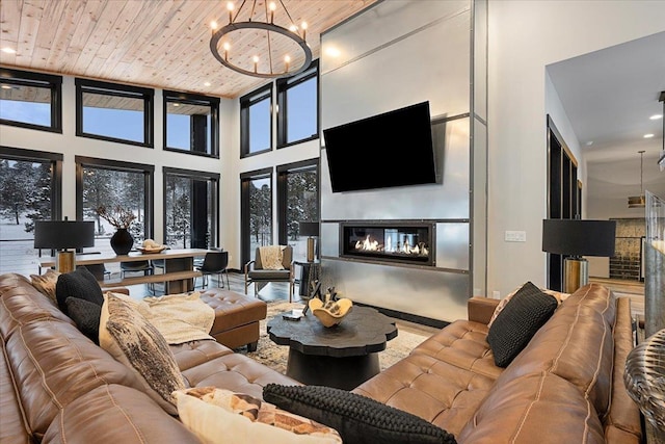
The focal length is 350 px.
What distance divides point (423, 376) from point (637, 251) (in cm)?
822

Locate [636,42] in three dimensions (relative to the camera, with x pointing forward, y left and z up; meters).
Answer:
(3.26, -2.83, 1.68)

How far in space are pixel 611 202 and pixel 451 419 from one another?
29.8 ft

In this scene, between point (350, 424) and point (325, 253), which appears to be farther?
point (325, 253)

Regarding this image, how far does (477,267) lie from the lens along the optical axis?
12.9 feet

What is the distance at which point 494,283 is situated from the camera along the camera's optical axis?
4098 mm

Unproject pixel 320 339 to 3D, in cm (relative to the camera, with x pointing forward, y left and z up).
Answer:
(226, 8, -76)

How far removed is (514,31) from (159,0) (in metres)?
4.23

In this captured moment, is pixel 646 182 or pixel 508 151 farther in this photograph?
pixel 646 182

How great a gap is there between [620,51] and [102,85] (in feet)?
25.8

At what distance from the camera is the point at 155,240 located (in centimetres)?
714

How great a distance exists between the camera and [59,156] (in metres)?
6.12

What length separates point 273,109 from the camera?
730 centimetres

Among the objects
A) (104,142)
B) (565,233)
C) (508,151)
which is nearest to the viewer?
(565,233)

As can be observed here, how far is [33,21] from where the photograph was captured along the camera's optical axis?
4523 millimetres

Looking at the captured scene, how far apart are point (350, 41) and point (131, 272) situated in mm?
5300

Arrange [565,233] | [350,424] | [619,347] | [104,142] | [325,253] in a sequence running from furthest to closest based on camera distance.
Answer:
[104,142]
[325,253]
[565,233]
[619,347]
[350,424]

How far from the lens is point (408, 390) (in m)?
1.67

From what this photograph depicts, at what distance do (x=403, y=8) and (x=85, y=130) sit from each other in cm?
593

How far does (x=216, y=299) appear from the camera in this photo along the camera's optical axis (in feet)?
10.8

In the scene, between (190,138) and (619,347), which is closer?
(619,347)

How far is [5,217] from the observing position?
18.6 feet

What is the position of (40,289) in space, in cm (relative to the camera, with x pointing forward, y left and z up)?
(229, 192, -44)
